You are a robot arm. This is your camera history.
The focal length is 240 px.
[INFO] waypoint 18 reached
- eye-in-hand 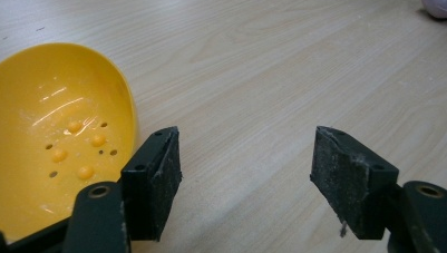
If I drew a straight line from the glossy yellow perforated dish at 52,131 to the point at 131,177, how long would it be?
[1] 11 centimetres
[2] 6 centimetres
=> 1
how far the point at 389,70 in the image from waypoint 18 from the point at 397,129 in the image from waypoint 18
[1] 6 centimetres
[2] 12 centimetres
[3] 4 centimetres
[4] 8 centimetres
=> 4
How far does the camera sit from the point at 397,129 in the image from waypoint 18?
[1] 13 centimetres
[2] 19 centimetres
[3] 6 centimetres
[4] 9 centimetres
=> 2
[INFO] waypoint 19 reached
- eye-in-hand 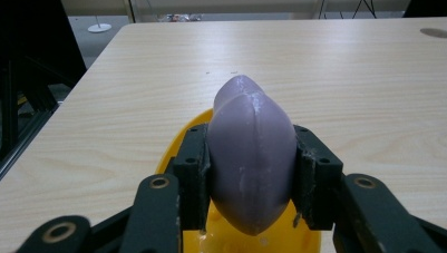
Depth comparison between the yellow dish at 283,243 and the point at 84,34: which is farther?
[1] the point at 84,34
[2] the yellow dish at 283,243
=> 1
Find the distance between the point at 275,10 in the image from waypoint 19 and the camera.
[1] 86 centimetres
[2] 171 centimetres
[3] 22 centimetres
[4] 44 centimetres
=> 2
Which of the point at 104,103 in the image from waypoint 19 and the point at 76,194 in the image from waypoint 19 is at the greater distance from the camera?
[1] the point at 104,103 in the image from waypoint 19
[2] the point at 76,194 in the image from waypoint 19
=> 1
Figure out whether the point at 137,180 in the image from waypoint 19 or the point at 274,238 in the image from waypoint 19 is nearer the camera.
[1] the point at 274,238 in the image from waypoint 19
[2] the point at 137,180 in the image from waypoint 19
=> 1
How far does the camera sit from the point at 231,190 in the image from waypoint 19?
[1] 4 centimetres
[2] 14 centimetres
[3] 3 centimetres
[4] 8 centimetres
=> 4
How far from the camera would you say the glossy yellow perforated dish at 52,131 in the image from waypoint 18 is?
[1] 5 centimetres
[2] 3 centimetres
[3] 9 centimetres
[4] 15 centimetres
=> 4
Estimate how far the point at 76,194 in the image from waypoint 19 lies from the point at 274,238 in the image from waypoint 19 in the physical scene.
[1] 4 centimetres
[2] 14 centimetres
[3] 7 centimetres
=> 2
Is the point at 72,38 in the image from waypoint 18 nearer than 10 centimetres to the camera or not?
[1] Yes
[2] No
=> 2
